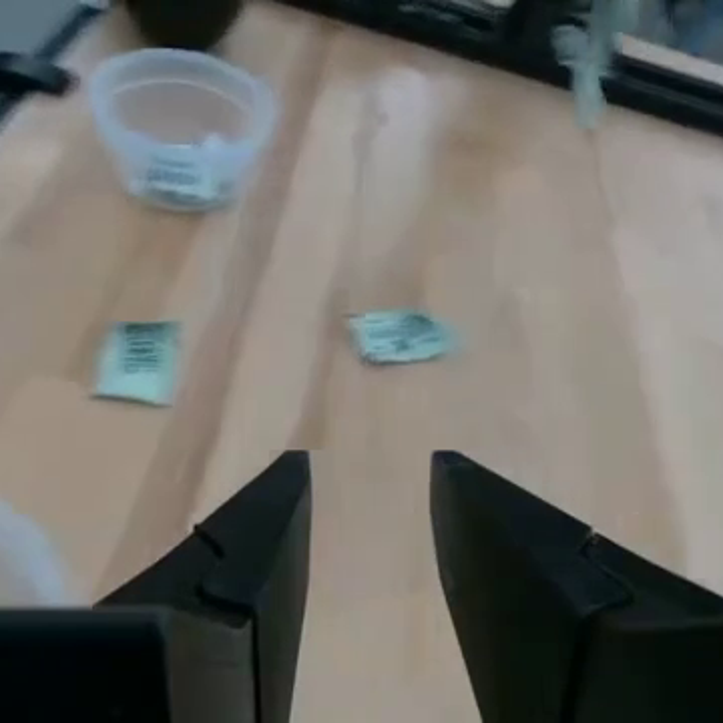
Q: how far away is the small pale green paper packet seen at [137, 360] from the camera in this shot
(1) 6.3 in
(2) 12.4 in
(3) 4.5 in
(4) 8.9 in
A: (2)
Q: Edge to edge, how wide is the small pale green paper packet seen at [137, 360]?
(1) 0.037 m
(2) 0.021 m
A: (1)
